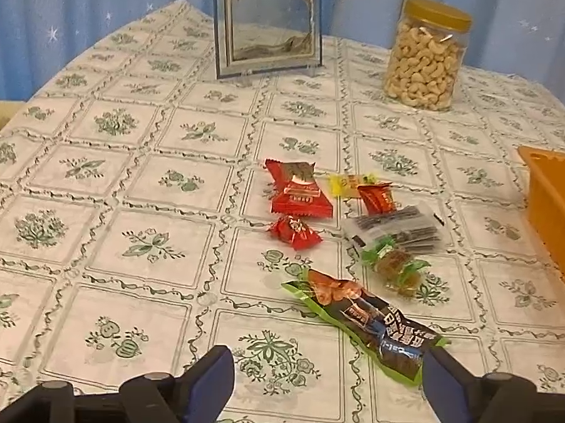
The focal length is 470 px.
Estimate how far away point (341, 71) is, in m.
0.666
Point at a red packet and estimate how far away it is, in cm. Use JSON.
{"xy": [299, 191], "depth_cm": 37.8}
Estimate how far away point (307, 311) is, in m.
0.313
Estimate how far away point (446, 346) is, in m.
0.311
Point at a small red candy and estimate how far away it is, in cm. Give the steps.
Location: (295, 232)
Endpoints: (277, 220), (312, 246)
Span in the image = sqrt((312 - 277)^2 + (246 - 220)^2) = 44 px
Real span: about 3.4 cm
Depth = focal length * real span / span in the image = 470 * 3.4 / 44 = 36.3 cm
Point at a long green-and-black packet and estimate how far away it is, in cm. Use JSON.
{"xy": [368, 321], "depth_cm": 29.4}
